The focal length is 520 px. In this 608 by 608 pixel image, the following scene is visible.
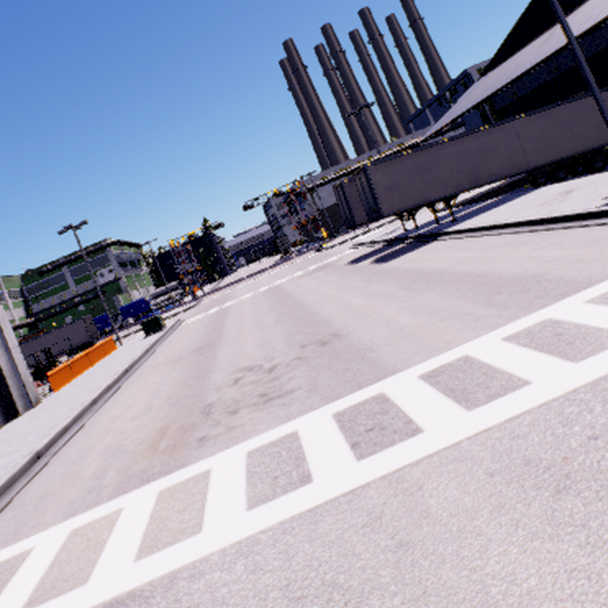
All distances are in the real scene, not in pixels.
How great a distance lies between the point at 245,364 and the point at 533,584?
11240mm

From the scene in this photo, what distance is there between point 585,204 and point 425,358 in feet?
31.4

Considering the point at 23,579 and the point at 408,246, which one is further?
the point at 408,246

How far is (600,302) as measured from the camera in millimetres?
8277

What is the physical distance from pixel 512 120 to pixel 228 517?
2534cm

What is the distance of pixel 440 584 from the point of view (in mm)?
4148

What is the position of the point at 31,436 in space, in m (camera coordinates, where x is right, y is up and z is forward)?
(-8.25, -3.93, 15.80)

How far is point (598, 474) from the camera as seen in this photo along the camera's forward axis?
15.1 feet

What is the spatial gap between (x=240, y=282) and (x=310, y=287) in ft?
129

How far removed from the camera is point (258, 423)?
9.26m

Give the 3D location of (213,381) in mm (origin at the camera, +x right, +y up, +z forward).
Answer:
(-2453, -1970, 14207)

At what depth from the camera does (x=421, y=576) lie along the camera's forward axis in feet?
14.1

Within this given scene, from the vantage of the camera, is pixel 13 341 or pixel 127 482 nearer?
pixel 127 482

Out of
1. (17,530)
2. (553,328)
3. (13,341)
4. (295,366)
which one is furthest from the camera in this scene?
(13,341)

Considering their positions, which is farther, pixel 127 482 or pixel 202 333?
pixel 202 333

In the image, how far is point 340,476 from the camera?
20.6 feet

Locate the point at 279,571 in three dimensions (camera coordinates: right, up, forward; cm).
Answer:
(-25, -233, 503)

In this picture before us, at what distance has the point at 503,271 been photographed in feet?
42.0

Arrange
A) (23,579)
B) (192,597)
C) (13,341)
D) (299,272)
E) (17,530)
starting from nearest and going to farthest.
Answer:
(192,597) → (23,579) → (17,530) → (13,341) → (299,272)

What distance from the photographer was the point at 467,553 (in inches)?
171

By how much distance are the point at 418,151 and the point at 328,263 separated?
13596 mm

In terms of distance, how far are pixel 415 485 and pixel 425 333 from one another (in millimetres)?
5238

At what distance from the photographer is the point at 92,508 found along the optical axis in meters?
8.50
